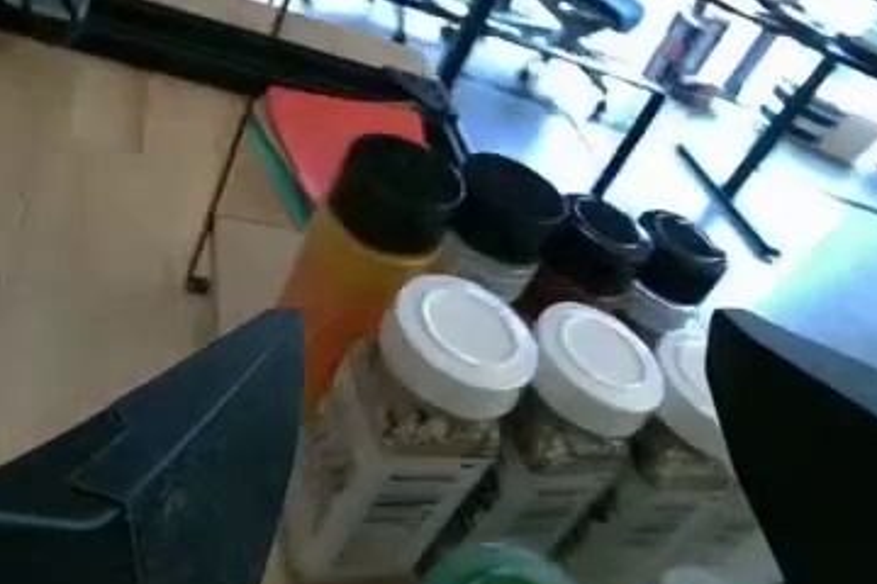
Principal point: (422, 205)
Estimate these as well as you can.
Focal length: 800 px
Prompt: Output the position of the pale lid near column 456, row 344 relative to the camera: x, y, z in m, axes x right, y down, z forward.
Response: (0.006, 0.038, 0.220)

